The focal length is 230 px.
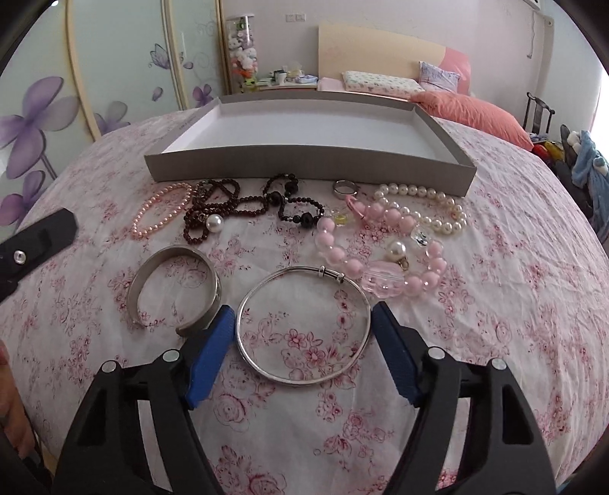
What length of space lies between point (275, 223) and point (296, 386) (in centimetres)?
10.9

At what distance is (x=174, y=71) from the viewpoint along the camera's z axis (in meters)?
1.03

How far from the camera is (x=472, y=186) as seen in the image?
202 mm

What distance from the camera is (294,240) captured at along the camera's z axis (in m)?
0.15

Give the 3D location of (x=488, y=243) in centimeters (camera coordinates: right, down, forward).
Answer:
(15.4, -0.3, 15.1)

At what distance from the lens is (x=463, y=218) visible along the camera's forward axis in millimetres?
162

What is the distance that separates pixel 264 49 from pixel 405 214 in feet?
7.51

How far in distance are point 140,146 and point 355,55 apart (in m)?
2.04

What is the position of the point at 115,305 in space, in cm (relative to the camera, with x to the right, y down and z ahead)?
(-13.2, 4.1, 12.1)

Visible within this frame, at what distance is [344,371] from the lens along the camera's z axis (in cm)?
10.1

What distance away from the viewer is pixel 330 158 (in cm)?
17.7

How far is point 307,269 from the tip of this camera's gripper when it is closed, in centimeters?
2.5

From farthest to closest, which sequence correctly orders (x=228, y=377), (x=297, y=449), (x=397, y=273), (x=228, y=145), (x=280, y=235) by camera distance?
(x=228, y=145), (x=280, y=235), (x=397, y=273), (x=228, y=377), (x=297, y=449)

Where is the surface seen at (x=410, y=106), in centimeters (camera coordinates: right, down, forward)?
(16.7, -22.0, 29.2)

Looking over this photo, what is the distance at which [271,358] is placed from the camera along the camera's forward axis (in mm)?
107

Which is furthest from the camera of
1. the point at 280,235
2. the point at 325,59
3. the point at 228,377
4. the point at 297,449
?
the point at 325,59

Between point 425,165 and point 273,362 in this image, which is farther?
point 425,165

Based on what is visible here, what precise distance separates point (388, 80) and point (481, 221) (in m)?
1.88

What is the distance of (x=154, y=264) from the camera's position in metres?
0.14

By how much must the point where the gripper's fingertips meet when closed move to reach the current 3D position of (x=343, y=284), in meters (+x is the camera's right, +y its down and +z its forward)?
(0.022, -0.015, 0.004)

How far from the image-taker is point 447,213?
173 mm

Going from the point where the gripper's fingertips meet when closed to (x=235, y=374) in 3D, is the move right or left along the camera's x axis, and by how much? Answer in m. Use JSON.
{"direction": "left", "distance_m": 0.035}

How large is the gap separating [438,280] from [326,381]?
91 millimetres

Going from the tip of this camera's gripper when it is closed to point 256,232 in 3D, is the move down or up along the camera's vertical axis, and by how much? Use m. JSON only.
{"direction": "up", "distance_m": 0.047}

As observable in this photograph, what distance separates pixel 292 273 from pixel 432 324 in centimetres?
8.8

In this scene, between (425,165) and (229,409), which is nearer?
(229,409)

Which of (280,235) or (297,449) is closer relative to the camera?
(297,449)
